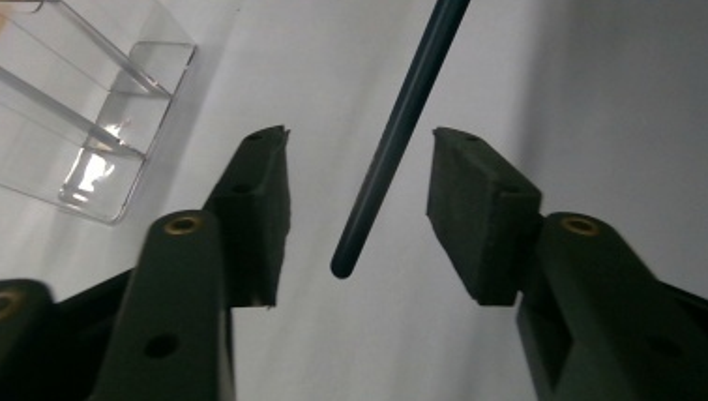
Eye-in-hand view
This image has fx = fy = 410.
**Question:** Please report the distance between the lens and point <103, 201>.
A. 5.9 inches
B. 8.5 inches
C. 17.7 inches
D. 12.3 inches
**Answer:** B. 8.5 inches

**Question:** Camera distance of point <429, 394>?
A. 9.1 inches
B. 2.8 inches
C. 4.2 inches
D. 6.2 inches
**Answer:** D. 6.2 inches

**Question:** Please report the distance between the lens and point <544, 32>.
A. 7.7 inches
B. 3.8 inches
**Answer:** A. 7.7 inches

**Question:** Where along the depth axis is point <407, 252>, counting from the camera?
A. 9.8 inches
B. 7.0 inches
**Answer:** B. 7.0 inches

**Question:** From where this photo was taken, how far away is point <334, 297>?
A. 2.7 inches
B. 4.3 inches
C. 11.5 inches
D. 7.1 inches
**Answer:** D. 7.1 inches

